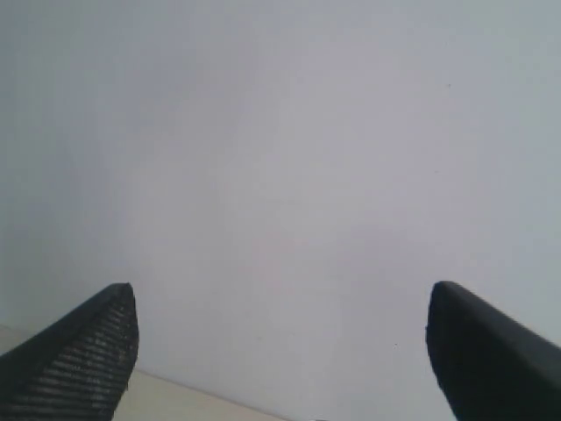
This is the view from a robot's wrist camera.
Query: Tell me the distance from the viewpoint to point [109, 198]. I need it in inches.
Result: Looks like 33.8 inches.
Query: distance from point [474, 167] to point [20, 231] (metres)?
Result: Straight line: 0.960 metres.
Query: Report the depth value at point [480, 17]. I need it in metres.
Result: 0.513 metres from the camera.
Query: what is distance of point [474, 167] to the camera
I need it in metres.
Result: That's 0.552 metres.
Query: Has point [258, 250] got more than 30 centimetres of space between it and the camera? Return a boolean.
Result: true
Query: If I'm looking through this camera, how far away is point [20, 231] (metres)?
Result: It's roughly 1.000 metres from the lens.
